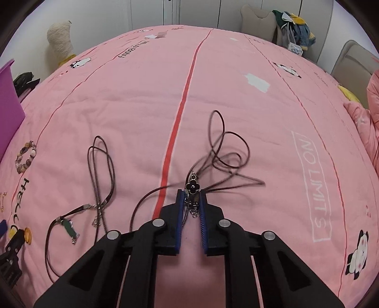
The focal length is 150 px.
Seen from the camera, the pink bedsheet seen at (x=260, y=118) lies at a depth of 18 centimeters.
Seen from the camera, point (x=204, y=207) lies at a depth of 10 centimeters.
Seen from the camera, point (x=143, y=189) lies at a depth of 12 centimeters.
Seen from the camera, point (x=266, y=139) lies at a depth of 16 centimeters.
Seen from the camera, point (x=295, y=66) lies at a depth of 43 centimeters.
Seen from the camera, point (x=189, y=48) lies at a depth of 34 centimeters.
